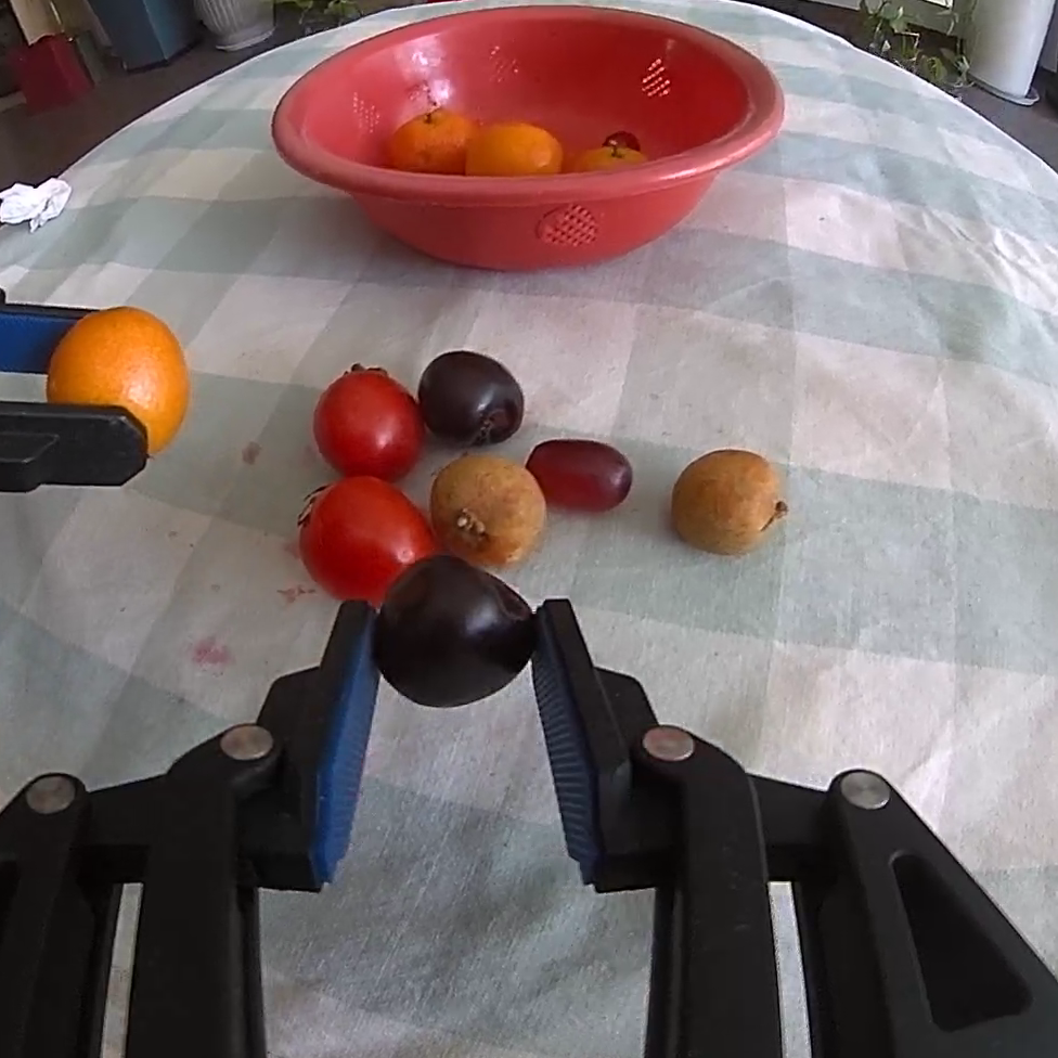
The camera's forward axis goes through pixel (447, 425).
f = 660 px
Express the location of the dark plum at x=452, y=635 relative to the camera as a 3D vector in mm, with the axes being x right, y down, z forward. (0, 30, 106)
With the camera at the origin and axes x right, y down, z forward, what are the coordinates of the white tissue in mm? (-257, -151, 331)
